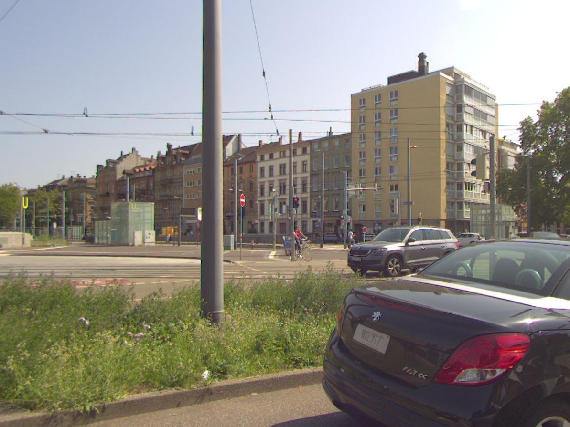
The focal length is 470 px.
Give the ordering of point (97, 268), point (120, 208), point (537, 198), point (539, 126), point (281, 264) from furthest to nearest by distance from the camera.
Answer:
point (539, 126)
point (537, 198)
point (120, 208)
point (281, 264)
point (97, 268)

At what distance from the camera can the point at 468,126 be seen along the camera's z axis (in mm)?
68427

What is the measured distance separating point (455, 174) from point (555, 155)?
42.9 ft

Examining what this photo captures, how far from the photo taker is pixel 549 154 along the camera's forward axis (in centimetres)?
6234

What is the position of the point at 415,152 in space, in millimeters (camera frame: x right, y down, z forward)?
(18691, -8373, 66426)

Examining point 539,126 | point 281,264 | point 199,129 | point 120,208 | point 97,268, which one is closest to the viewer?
point 199,129

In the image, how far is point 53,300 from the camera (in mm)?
5931

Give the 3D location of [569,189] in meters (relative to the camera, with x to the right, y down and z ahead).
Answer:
(36.18, -3.01, 57.84)

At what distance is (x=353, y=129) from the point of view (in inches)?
2938

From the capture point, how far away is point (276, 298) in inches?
303

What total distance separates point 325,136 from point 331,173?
6.32 meters

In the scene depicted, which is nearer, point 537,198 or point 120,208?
point 120,208

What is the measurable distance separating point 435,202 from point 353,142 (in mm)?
17102

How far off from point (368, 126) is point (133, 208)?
39428 mm

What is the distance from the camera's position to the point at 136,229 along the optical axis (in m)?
46.9

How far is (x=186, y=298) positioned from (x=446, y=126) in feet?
214

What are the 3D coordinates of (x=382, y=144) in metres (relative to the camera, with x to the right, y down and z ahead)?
(14.80, -9.98, 70.51)

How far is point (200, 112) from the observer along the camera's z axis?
606 centimetres

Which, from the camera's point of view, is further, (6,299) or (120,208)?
(120,208)

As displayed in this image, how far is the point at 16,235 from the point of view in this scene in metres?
43.2

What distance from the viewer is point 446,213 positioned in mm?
66036

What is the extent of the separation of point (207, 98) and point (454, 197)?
6593 cm

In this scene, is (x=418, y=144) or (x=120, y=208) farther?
(x=418, y=144)
